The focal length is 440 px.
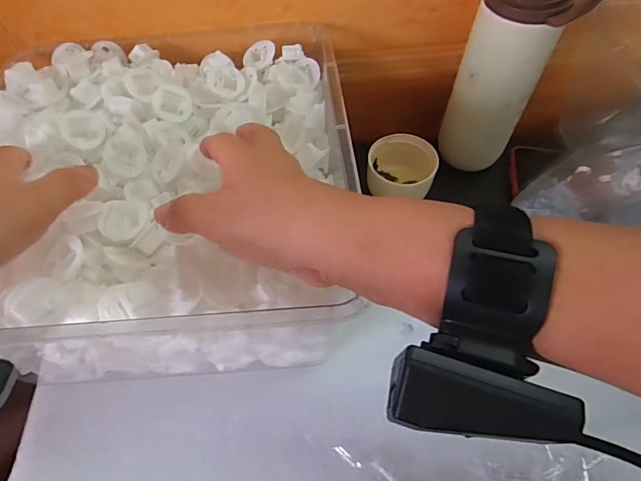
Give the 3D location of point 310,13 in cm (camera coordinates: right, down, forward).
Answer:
(-1.0, -21.0, 39.2)

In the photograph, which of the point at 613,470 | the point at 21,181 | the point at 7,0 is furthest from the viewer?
the point at 7,0

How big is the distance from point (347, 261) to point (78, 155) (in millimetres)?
259

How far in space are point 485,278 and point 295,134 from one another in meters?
0.22

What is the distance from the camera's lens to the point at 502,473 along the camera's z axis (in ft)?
1.08

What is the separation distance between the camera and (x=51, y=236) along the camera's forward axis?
28.6 cm

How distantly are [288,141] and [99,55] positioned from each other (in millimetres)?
199

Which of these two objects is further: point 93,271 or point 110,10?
point 110,10

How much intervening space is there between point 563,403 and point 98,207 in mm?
298

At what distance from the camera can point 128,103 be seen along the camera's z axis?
1.135ft

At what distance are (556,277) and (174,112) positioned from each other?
0.31 meters

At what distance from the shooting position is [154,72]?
0.36 m

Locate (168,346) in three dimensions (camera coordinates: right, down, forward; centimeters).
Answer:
(-10.8, 7.4, 30.3)

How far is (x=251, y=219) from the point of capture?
204mm

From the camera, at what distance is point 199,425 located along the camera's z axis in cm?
33.9

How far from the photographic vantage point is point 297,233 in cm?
19.8

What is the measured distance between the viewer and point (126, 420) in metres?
0.34

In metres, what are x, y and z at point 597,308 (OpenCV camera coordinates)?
(0.098, 0.024, 0.165)

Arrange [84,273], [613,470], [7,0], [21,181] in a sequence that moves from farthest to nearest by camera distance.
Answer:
[7,0], [613,470], [84,273], [21,181]

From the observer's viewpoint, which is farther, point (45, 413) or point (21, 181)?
point (45, 413)

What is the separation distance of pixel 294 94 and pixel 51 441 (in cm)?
34.1

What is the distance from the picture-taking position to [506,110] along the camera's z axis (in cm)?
41.4

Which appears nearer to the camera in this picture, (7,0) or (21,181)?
(21,181)
